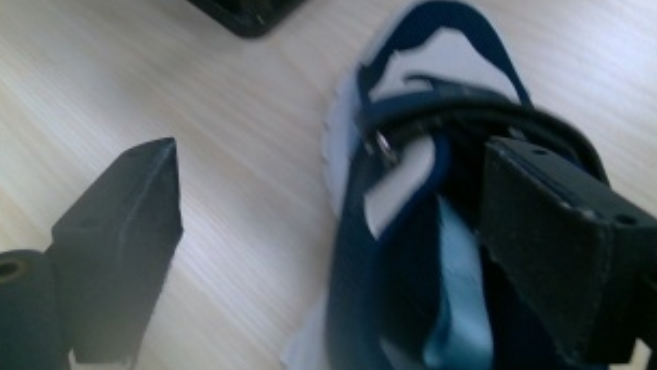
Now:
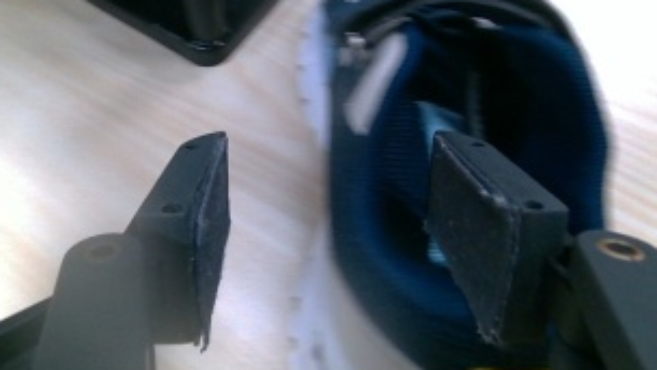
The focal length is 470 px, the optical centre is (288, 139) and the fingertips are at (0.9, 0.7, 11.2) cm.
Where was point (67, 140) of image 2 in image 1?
[120, 89]
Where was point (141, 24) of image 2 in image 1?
out of view
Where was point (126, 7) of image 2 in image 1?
out of view
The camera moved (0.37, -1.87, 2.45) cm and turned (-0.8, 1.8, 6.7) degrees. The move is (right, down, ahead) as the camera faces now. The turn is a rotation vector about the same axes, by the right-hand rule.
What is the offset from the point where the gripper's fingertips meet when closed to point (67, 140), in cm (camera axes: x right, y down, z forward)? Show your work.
In image 1: (120, 89)
Lens distortion: small
Without the rotation = (120, 89) rotated by (0.8, -1.8, -6.7) degrees = (98, 103)
Shift in y = 103 - 140 = -37 px
Pixels from centre = 103 - 139 = -36 px
Depth = (focal length · move down - pixels from centre · move ahead) / shift = (470 · (-1.87) - (-36) · 2.45) / (-37) = (-878.9 - (-88.2)) / (-37) = -790.7 / (-37) = 21.4 cm
Right of the camera = (x - centre x) · depth / focal length = (67 - 288) · 21.4 / 470 = -10.1 cm
Down from the camera = (y - centre y) · depth / focal length = (140 - 139) · 21.4 / 470 = 0.0 cm
From the fingertips = (right, down, depth) - fingertips = (-10.1, 0.0, 21.4) - (0.9, 0.7, 11.2) = (-11.0, -0.7, 10.2) cm
Between the fingers? no
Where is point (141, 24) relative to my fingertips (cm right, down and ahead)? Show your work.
In image 1: out of view, so can't triangulate
Estimated depth ≈ 23.2 cm
Right of the camera = (x - centre x) · depth / focal length = (141 - 288) · 23.2 / 470 = -7.3 cm
Down from the camera = (y - centre y) · depth / focal length = (24 - 139) · 23.2 / 470 = -5.7 cm
From the fingertips = (right, down, depth) - fingertips = (-7.3, -5.7, 23.2) - (0.9, 0.7, 11.2) = (-8.2, -6.4, 12.0) cm
Between the fingers? no
